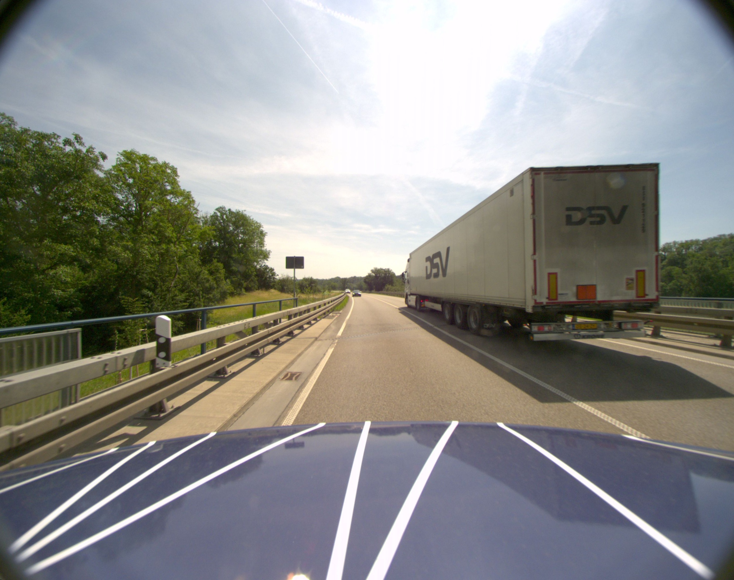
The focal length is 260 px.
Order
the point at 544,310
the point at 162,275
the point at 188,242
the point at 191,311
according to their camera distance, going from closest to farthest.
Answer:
the point at 544,310 → the point at 162,275 → the point at 191,311 → the point at 188,242

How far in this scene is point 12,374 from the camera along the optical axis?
244 centimetres

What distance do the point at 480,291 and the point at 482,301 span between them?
0.97ft

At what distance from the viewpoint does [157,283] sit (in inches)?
1109

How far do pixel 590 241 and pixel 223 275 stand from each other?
54.0 m

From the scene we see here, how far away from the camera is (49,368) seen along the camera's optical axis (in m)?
2.78

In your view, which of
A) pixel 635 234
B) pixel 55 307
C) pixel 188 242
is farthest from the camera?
pixel 188 242

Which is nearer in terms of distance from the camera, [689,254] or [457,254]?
[689,254]

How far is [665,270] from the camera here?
3699mm

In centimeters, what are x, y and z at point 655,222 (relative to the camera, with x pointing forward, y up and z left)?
(369, 100, -411)

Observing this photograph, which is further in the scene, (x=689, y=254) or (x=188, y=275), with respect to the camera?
(x=188, y=275)

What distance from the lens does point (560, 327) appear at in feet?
15.6

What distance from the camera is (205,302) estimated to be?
3285 cm

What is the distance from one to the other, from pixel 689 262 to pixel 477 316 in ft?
15.1

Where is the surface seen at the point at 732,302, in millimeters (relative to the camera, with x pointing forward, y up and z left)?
(3711, -130, -5245)

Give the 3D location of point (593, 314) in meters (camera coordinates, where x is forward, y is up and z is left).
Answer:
(3.79, -0.32, -3.31)

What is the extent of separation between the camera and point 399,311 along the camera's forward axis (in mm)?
17283

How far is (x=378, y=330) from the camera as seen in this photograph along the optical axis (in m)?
10.5

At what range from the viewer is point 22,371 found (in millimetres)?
2507

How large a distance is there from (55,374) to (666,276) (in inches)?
310

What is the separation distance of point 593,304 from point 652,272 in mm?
923

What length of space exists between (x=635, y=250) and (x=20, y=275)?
34338mm

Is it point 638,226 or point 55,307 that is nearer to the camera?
point 638,226
